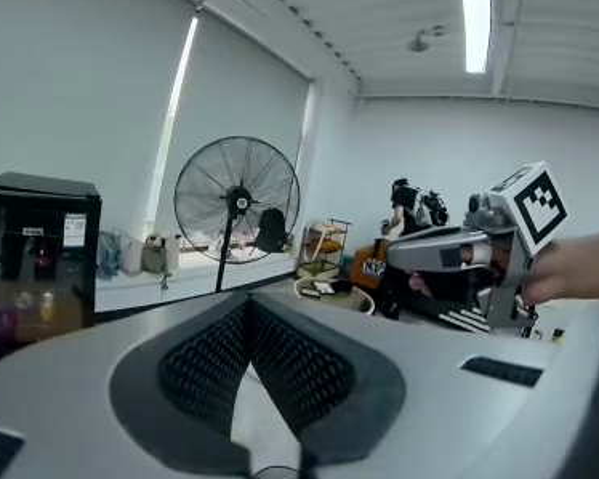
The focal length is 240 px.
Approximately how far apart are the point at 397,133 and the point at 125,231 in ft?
10.731

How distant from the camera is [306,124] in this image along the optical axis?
8.703 ft

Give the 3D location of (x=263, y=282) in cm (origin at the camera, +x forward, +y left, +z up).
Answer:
(265.2, 37.9, -47.5)

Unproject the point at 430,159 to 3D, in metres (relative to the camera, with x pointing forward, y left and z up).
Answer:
(2.818, -1.670, 0.917)

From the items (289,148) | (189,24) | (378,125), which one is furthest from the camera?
(378,125)

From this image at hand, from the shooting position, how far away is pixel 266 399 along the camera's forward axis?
4.318 feet

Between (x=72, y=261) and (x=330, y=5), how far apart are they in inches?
99.86

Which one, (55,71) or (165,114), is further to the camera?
(165,114)

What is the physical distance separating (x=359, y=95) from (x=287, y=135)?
1430 mm

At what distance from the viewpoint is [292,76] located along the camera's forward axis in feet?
7.399

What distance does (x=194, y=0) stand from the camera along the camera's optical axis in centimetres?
110.9

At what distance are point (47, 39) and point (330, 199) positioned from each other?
3269 mm

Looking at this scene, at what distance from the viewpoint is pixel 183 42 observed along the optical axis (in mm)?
1226

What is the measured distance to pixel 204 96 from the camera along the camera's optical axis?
1.556 m

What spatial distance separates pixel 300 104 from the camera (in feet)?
8.228

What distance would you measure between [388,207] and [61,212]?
10.715 ft

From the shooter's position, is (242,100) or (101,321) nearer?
(101,321)

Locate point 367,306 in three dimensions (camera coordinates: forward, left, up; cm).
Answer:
(176.9, -48.3, -48.3)

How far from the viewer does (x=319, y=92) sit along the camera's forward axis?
2513 mm

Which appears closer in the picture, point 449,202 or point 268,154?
point 268,154

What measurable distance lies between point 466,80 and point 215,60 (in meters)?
2.928

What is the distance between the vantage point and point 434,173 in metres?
2.822

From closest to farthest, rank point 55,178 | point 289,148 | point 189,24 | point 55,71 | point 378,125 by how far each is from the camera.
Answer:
point 55,178 → point 55,71 → point 189,24 → point 289,148 → point 378,125
